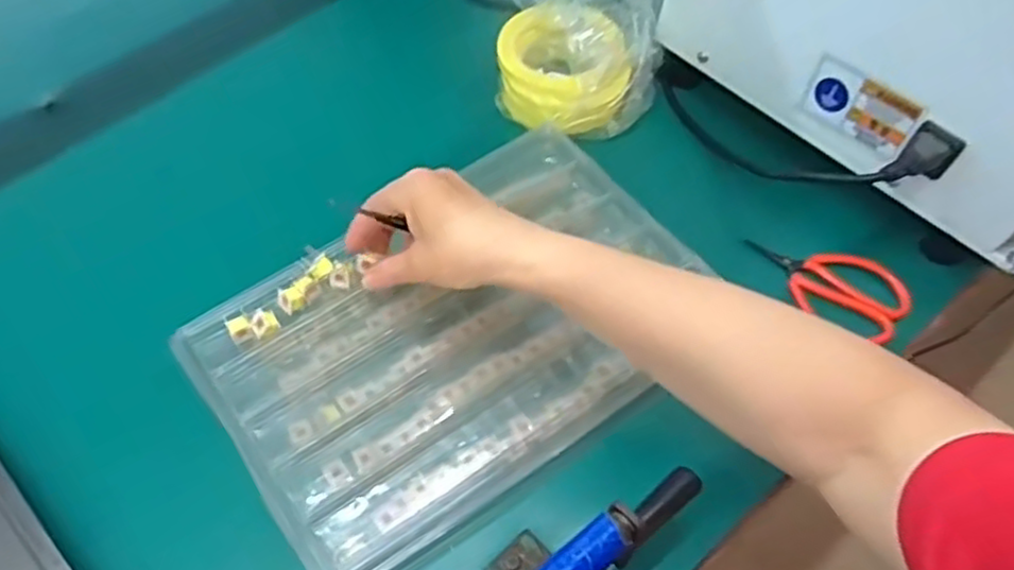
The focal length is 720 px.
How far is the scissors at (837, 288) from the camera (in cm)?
52.7
